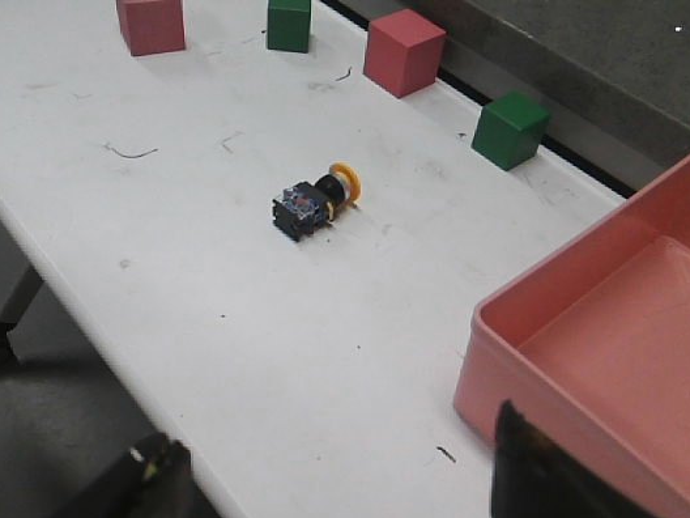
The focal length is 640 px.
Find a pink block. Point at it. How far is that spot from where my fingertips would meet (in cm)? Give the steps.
Where the fingertips would meet: pixel (341, 475), depth: about 11.7 cm
Pink block: pixel (405, 45), depth: about 66.6 cm
Ahead = object depth - fingertip depth = 66.6 - 11.7 = 54.9 cm
Right of the fingertips: about 8.0 cm
Down from the fingertips: about -29.3 cm
Total distance = sqrt(ahead^2 + right^2 + down^2) = sqrt(54.9^2 + 8.0^2 + (-29.3)^2) = 62.7 cm
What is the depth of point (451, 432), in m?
0.455
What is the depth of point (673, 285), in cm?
55.6
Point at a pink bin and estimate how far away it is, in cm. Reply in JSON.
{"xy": [614, 343], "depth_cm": 51.0}
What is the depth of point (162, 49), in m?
0.713
